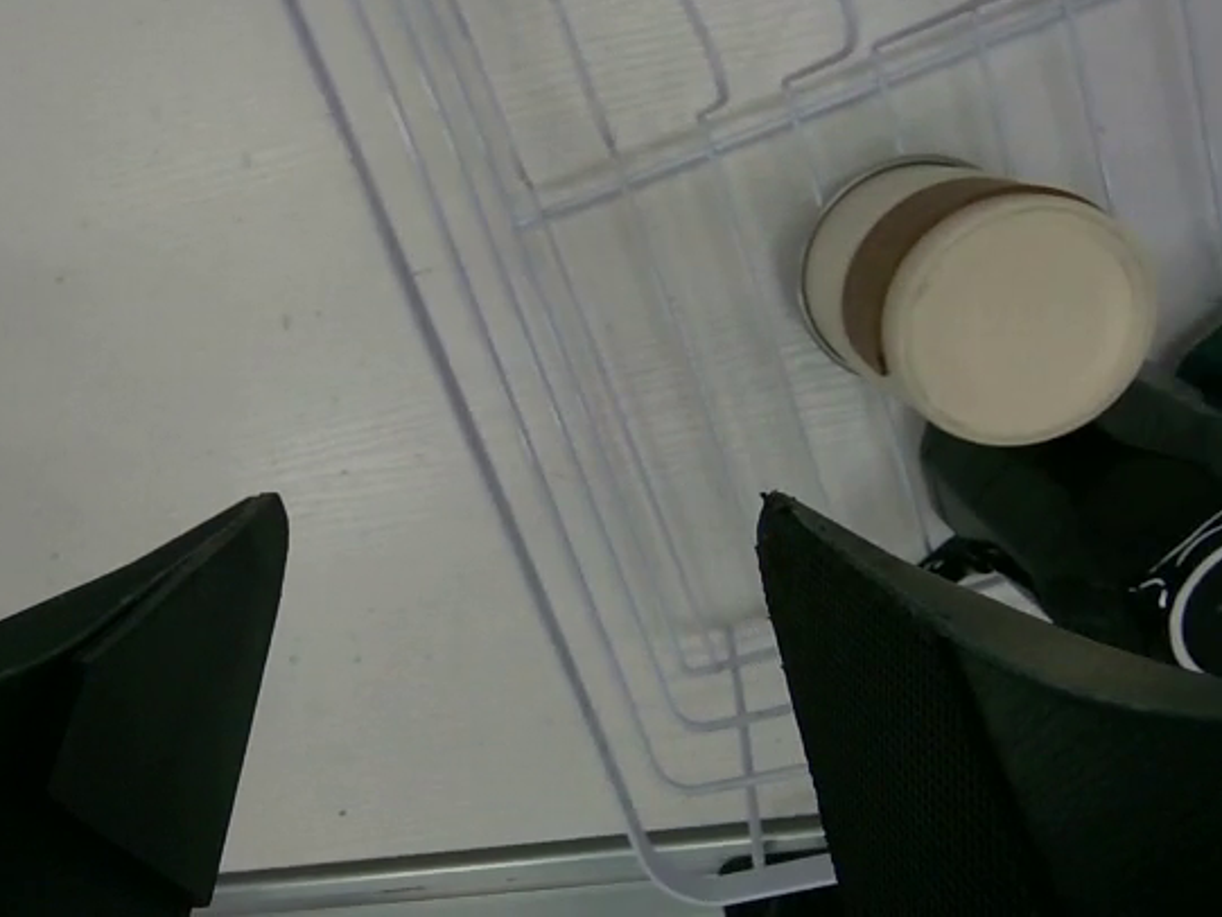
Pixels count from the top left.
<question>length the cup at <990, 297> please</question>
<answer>4.1 inches.</answer>
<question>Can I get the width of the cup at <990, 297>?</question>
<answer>2.4 inches.</answer>
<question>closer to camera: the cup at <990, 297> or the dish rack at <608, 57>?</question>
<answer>The cup.</answer>
